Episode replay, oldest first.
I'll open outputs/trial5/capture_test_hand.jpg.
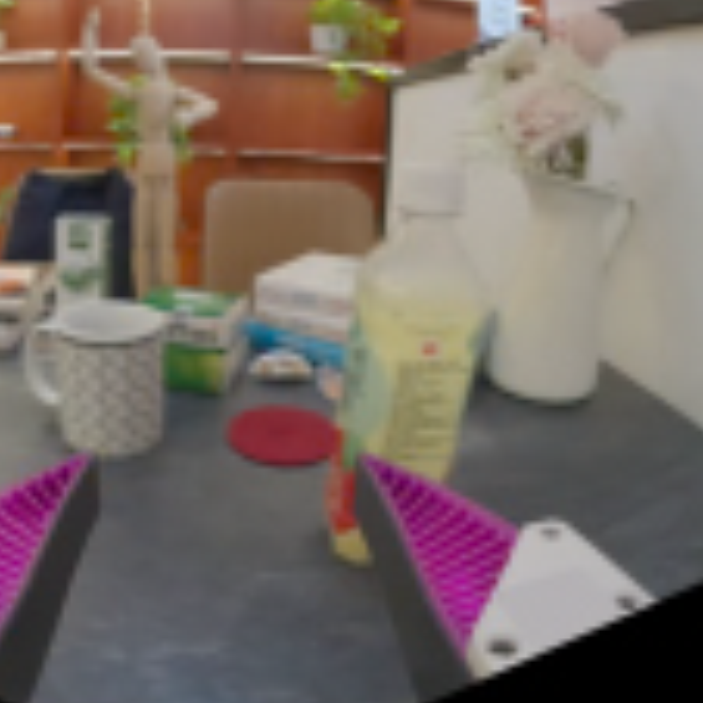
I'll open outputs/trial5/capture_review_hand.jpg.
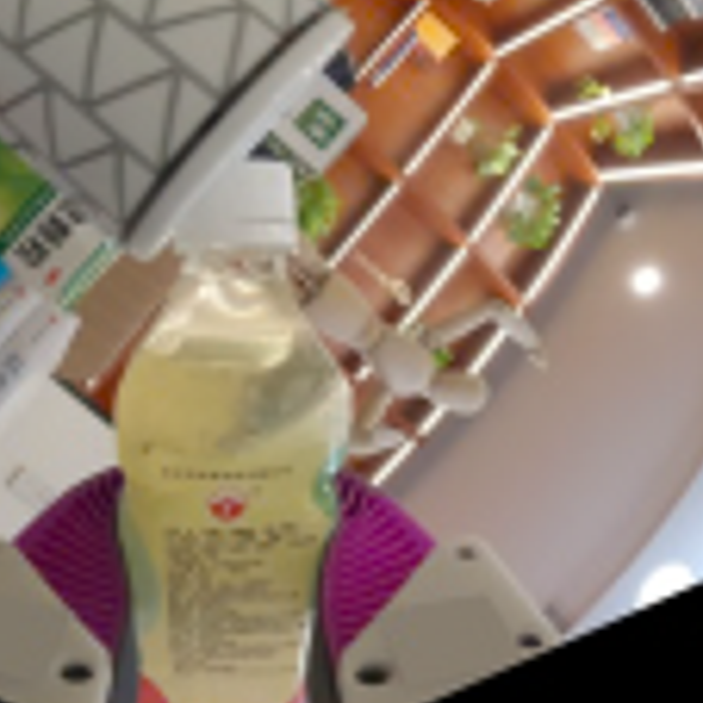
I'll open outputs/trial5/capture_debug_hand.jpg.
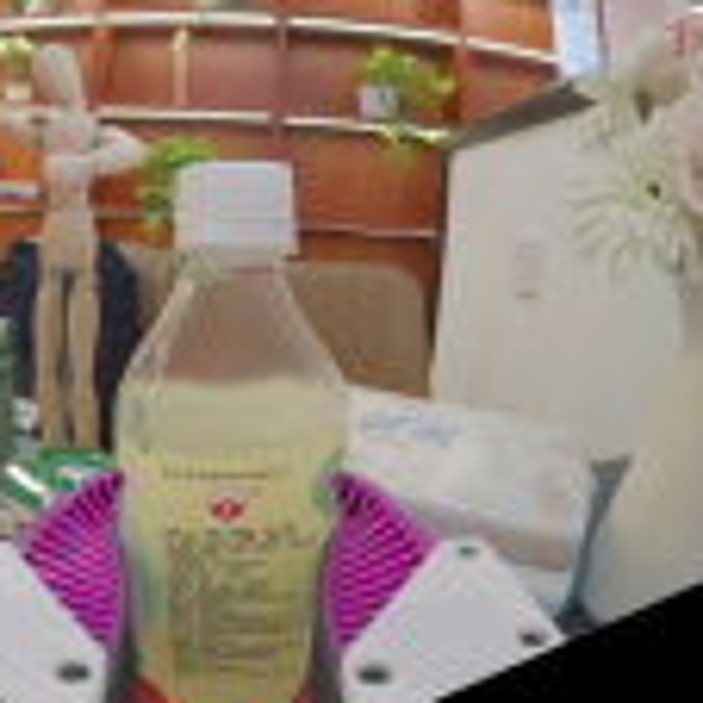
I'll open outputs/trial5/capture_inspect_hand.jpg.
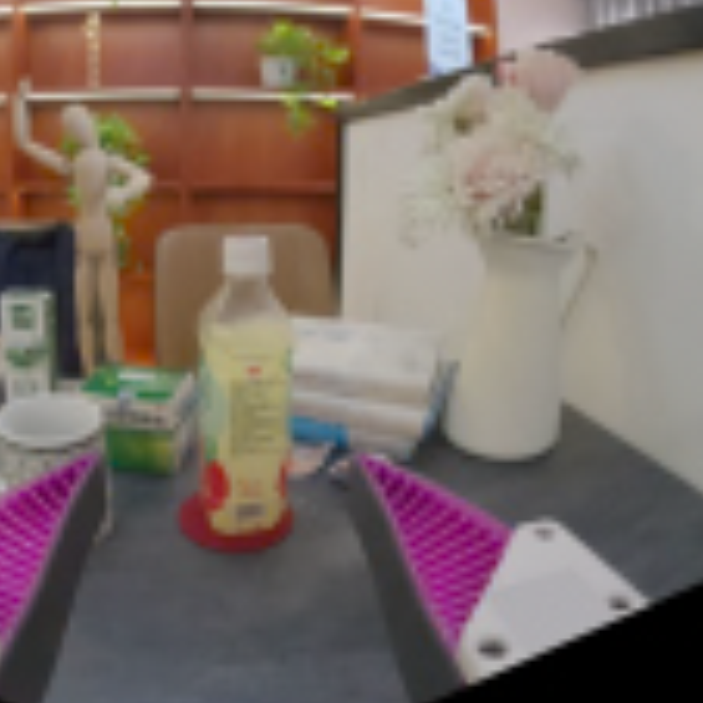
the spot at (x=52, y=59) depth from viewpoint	196cm
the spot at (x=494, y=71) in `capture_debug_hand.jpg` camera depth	226cm
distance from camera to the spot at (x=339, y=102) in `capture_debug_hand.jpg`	221cm
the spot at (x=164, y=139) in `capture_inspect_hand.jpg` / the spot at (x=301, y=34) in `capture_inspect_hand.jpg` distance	81cm
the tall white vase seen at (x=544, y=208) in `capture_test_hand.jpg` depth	47cm
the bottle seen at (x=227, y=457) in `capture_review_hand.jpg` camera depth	11cm
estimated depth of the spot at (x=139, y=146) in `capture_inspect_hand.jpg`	221cm
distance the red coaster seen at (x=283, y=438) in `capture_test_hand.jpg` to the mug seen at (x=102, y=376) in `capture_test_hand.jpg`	15cm
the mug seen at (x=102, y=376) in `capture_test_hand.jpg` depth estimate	33cm
